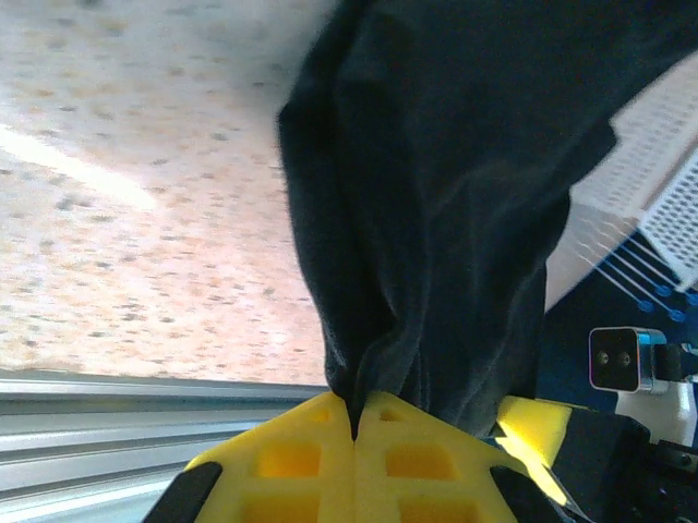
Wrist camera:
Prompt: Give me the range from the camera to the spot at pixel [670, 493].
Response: I'd say 217 mm.

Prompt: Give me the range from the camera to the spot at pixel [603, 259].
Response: I'd say 737 mm.

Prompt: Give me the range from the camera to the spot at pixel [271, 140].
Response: I'd say 145 mm.

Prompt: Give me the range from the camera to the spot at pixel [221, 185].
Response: I'd say 147 mm.

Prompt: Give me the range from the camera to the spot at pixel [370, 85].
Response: I'd say 142 mm.

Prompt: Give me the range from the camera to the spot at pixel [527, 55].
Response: I'd say 188 mm.

